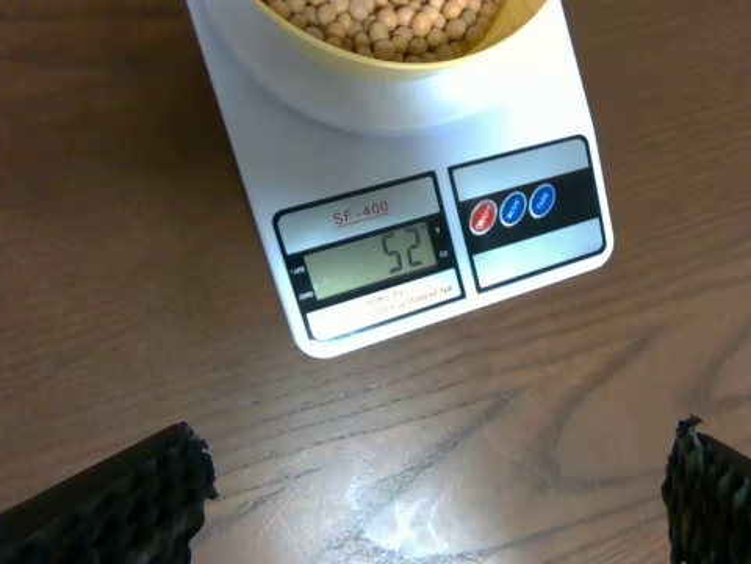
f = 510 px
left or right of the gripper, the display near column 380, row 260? left
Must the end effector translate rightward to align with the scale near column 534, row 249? yes
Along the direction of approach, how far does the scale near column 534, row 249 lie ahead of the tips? 0.141 meters
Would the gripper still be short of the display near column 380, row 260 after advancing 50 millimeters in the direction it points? yes
